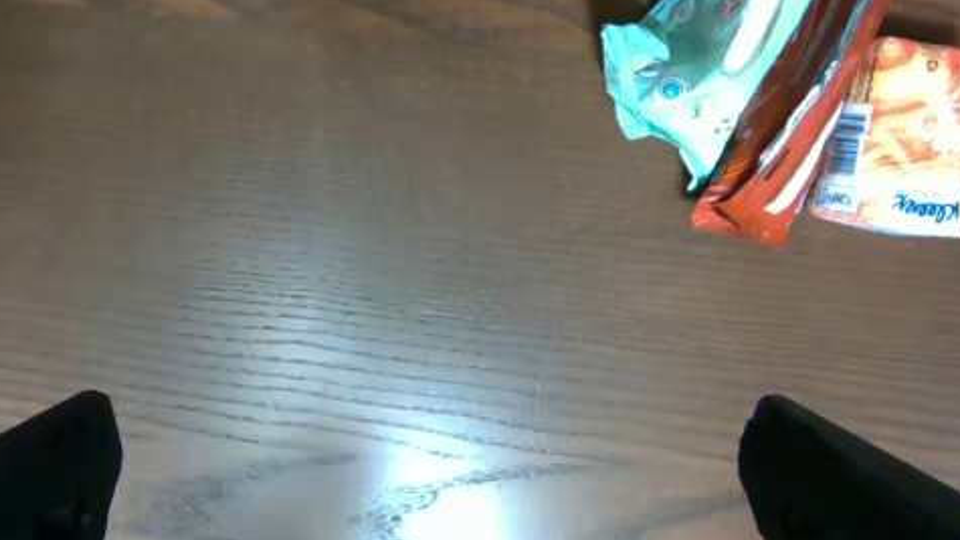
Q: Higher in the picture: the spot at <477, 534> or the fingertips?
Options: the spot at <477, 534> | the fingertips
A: the fingertips
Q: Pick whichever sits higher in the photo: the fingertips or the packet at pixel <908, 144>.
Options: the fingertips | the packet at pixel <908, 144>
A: the packet at pixel <908, 144>
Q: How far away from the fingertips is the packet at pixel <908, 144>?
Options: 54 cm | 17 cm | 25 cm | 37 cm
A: 25 cm
